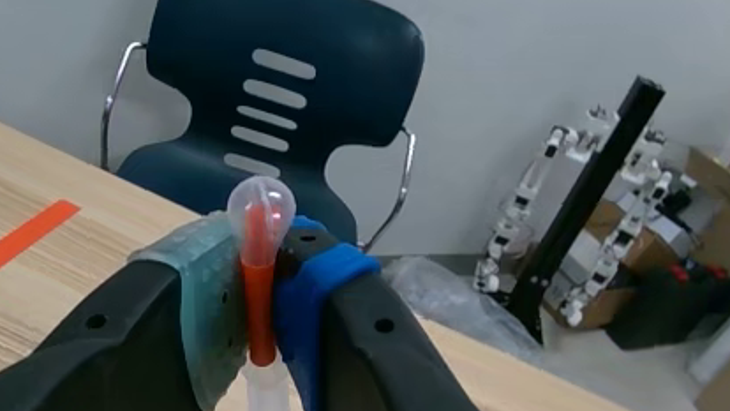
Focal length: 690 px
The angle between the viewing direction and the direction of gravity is 61°.
